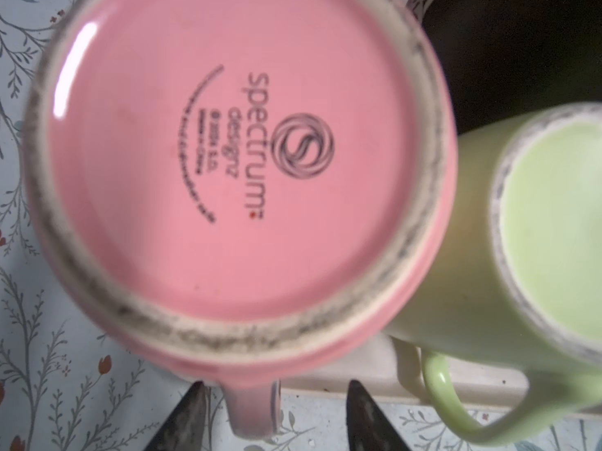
**Does shifting the gripper rightward move it toward the mug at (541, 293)? (Y/N)**
Y

**To land on the mug, should the handle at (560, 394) move up or down on screen?**
up

**Assume the handle stays where it is. Does the gripper need to move right to align with it? (Y/N)**
Y

